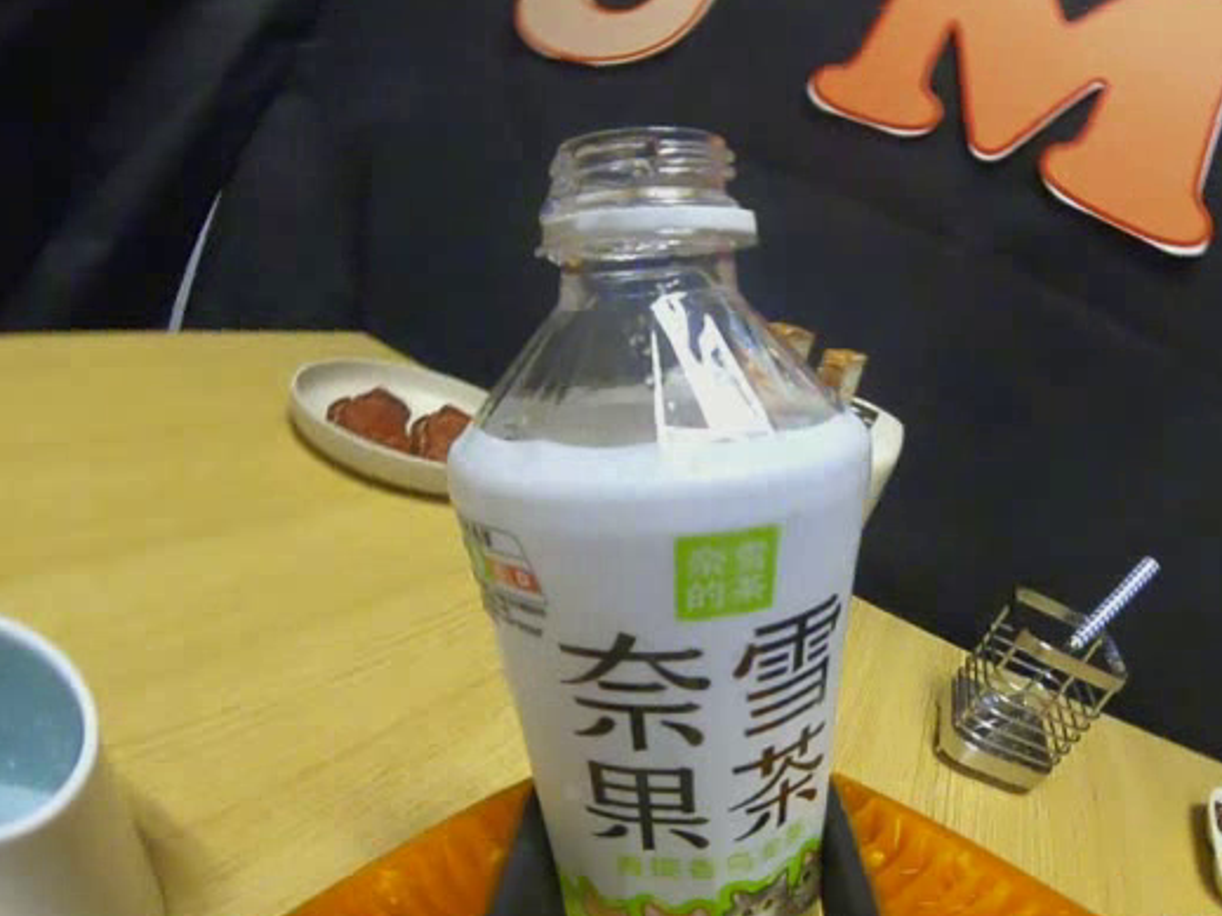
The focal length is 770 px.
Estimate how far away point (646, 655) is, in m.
0.088
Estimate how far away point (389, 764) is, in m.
0.215
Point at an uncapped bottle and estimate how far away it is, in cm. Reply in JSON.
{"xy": [674, 655], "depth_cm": 8.8}
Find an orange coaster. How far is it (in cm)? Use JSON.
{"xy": [961, 895], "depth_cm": 9.5}
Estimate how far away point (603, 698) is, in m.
0.092
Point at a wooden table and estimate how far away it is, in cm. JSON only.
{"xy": [203, 561], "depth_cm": 27.8}
